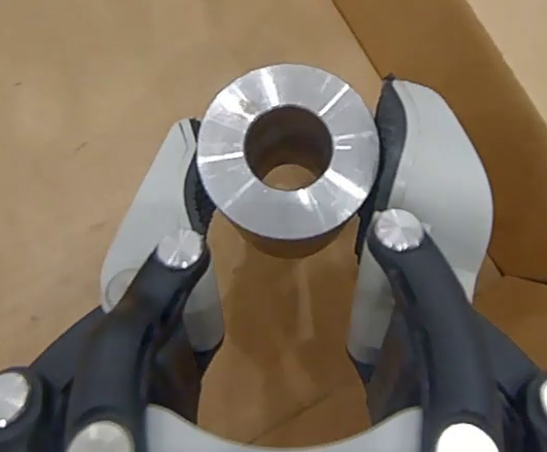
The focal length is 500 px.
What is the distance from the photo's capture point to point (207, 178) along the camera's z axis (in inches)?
4.17

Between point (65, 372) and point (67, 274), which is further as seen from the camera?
point (67, 274)

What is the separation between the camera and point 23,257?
0.586 ft

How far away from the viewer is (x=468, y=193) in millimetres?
96

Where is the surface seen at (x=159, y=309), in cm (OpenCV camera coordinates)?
(-1.9, 1.3, 8.4)

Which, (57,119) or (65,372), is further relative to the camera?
(57,119)

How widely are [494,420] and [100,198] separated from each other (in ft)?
0.48

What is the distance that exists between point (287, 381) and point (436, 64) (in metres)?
0.12

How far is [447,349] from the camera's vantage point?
7.4 cm

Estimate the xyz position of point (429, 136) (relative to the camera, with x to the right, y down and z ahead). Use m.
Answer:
(0.031, -0.018, 0.099)

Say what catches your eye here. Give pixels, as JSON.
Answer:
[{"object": "metal ring", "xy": [291, 172]}]

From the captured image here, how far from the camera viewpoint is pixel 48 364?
84 mm

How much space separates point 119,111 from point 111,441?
0.449 ft

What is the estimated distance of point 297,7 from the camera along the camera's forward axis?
0.582ft

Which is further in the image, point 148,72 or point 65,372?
point 148,72

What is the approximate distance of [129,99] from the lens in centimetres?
17.8

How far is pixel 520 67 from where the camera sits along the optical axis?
4.42 inches

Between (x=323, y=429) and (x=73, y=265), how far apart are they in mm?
99
